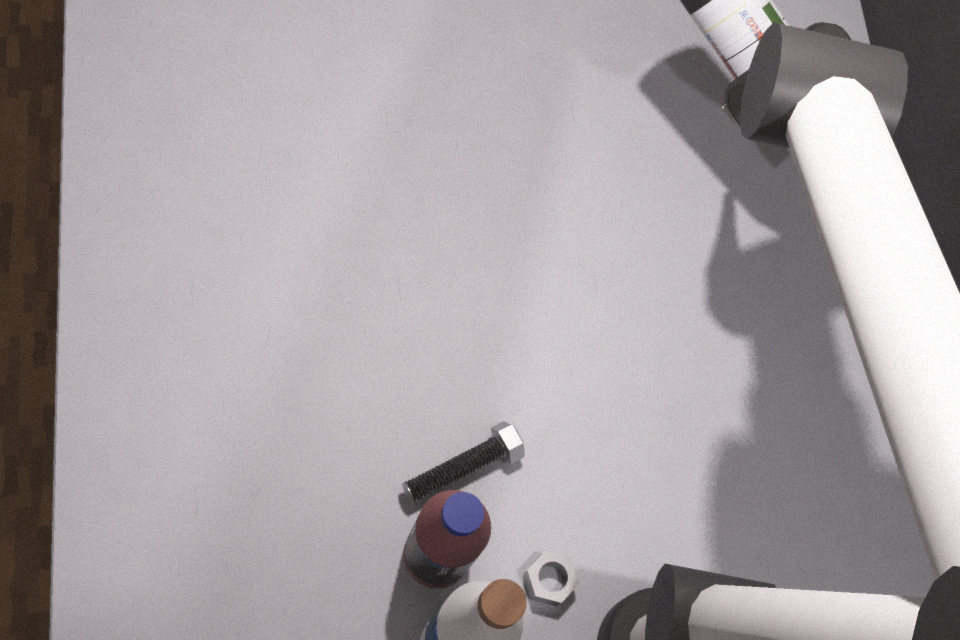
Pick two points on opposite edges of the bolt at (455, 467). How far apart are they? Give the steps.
True size ≈ 10.9 cm
Edge pixels: (405, 493), (520, 436)
Size in pixels = √((520 − 405)² + (493 − 436)²) = 128 px
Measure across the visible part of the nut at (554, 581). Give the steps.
True size ≈ 3.7 cm
Edge pixels: (534, 563), (568, 594)
Size in pixels = √((568 − 534)² + (594 − 563)²) = 46 px
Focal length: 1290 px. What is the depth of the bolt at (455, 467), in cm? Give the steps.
Depth = focal length × true size ÷ size in pixels = 1290 × 10.9 ÷ 128 = 109.9 cm
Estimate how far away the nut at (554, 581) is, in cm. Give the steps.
Depth = focal length × true size ÷ size in pixels = 1290 × 3.7 ÷ 46 = 103.8 cm
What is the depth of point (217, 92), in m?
1.204
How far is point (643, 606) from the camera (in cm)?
105.5
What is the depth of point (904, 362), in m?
0.600
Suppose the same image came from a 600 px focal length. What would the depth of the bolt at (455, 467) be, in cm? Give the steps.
Depth = focal length × true size ÷ size in pixels = 600 × 10.9 ÷ 128 = 51.1 cm
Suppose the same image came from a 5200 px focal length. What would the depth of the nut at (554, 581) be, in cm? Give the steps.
Depth = focal length × true size ÷ size in pixels = 5200 × 3.7 ÷ 46 = 418.3 cm
